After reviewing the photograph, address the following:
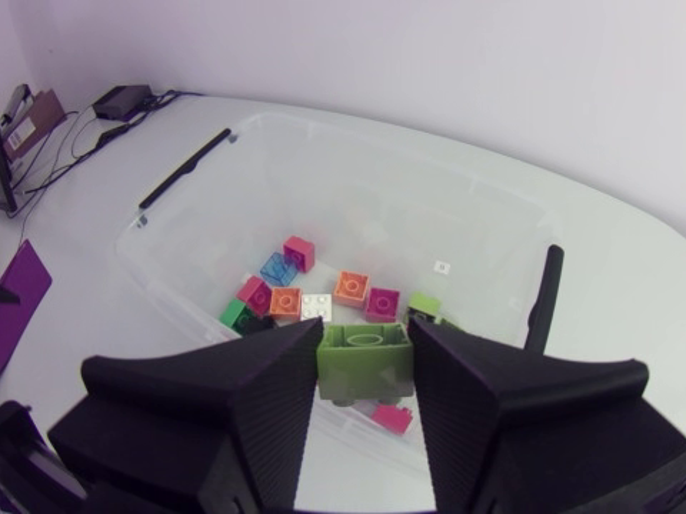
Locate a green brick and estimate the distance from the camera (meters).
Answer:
(365, 356), 0.097 meters

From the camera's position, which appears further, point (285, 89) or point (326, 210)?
point (285, 89)

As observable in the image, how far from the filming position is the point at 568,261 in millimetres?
362

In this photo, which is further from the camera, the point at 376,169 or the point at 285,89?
the point at 285,89

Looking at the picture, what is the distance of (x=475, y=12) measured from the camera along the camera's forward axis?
13.26 inches

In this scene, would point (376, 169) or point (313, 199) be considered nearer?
point (376, 169)

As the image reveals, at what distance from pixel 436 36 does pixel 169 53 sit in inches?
26.98

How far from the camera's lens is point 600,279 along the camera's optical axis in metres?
0.34

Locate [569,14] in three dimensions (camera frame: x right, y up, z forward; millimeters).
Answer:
(299, 326, 264)

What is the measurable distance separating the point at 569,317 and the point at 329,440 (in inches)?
12.03

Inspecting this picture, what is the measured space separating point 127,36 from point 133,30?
4.8 cm

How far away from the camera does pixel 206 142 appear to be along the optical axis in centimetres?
57.6

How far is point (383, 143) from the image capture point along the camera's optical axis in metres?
0.24

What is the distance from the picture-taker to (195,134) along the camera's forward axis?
1.958 ft

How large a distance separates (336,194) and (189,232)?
5.47 inches

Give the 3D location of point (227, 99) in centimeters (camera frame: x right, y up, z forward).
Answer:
(-28.3, 37.2, 67.9)

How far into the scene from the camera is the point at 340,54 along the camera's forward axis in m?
0.49

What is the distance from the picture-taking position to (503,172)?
0.46 meters
